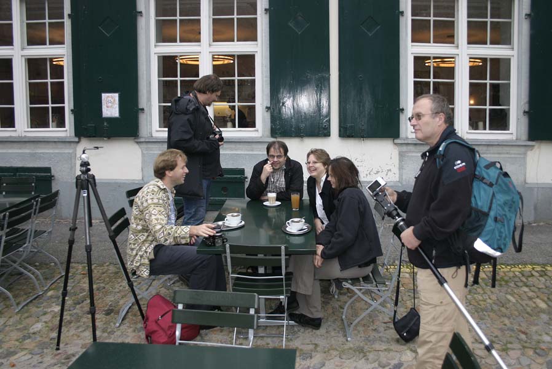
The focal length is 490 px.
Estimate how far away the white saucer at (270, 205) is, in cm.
457.0
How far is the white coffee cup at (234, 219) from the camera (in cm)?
374.2
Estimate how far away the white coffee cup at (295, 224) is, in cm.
361.7
